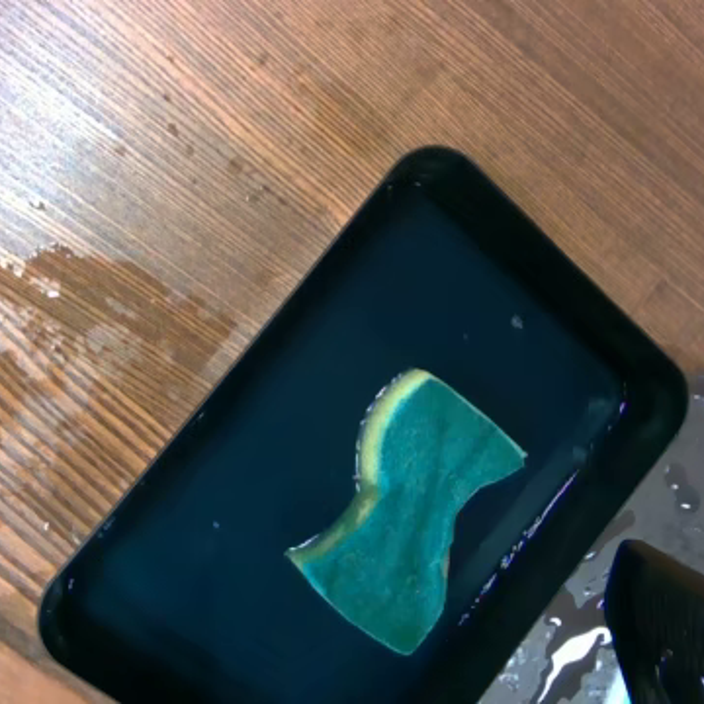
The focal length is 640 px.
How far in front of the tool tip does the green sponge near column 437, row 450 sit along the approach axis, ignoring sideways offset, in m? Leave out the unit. 0.166
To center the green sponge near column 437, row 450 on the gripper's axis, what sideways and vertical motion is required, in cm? right: 6.5, down: 9.2
